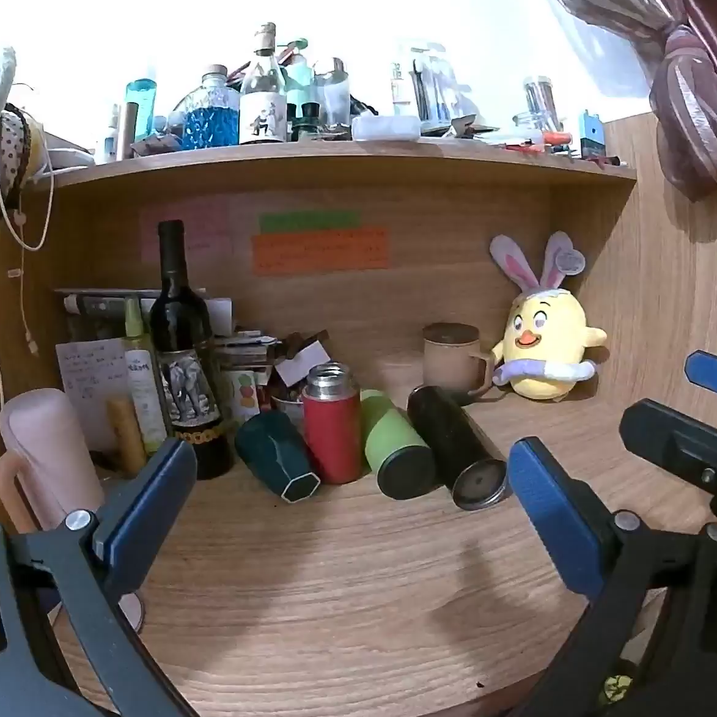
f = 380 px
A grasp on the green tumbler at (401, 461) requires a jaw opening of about 5.8 centimetres.
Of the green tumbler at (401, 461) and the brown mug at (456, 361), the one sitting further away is the brown mug.
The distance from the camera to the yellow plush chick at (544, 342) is 50.9 centimetres.
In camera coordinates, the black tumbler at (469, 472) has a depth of 32.6 centimetres.
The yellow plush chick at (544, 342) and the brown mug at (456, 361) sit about 13.9 centimetres from each other.
